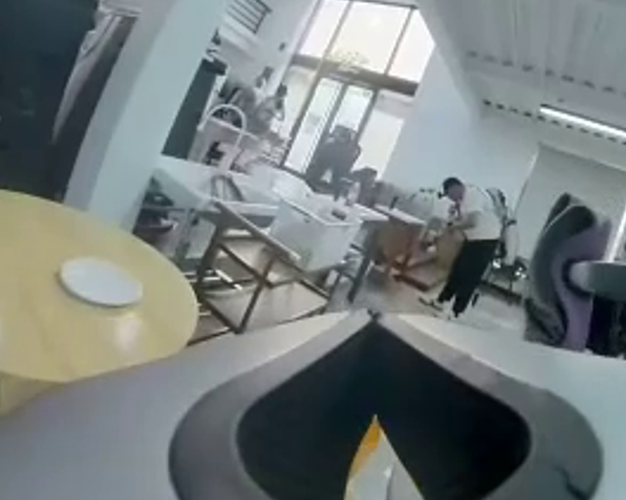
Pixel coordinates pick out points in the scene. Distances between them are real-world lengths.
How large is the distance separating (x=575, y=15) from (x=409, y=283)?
3270 millimetres

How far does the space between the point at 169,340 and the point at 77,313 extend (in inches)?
6.15

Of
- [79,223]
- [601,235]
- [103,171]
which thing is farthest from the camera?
[103,171]

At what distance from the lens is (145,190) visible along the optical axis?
4.432ft

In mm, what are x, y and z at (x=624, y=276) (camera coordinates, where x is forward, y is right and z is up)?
(220, 230, -36)

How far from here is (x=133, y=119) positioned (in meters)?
1.162

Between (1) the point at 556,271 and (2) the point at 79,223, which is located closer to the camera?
(1) the point at 556,271

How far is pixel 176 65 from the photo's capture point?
114.8 centimetres

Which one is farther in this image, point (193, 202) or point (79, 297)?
point (193, 202)

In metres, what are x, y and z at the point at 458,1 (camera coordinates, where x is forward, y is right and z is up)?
(2.514, 1.291, 2.202)

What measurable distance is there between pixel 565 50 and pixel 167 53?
11.334 ft

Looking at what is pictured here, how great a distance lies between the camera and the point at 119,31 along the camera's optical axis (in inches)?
56.48

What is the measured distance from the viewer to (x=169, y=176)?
1320 millimetres

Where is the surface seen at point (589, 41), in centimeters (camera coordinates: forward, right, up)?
(216.1, 239.3, 167.5)

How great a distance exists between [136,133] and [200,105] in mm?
624

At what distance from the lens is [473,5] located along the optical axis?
2.487 meters

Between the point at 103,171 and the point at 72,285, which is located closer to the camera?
the point at 72,285

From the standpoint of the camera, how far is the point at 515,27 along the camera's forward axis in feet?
8.253

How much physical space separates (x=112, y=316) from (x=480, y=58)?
4.385 meters

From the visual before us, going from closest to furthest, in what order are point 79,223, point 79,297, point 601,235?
point 601,235
point 79,297
point 79,223

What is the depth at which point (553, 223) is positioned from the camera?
243mm

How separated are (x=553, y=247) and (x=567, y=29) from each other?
3286 millimetres

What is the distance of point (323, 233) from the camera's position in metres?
1.315
